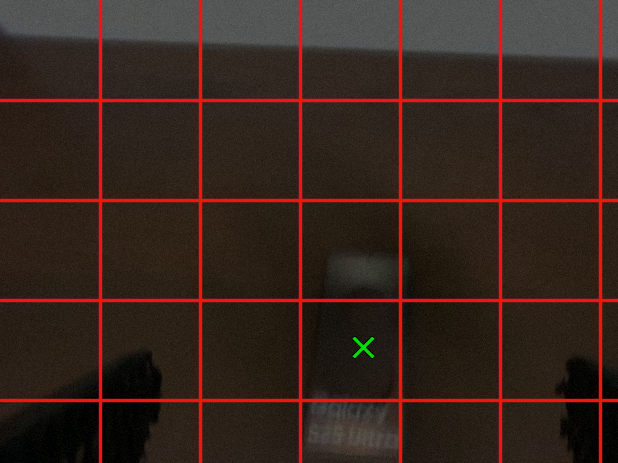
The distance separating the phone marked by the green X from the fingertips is 0.26 m.
